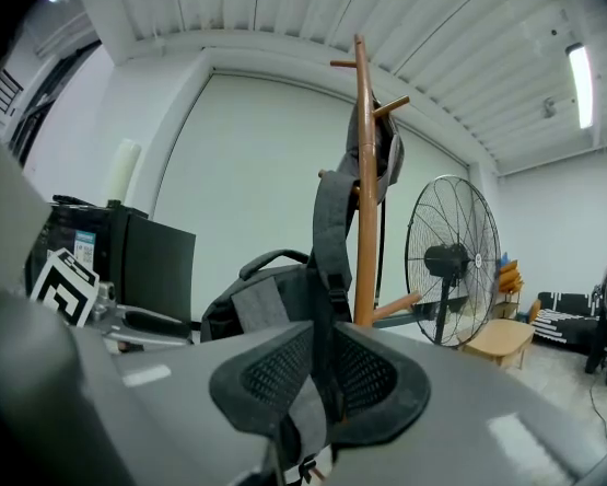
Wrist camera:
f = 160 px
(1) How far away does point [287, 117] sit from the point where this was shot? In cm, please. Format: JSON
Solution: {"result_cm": 104.9}
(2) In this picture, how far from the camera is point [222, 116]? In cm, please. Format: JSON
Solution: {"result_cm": 95.2}
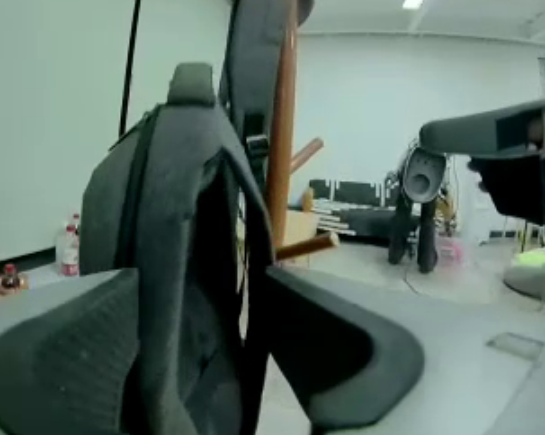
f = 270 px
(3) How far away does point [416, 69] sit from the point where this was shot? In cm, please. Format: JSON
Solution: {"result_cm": 346.3}
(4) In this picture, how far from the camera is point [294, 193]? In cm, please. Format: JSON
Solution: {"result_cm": 388.6}
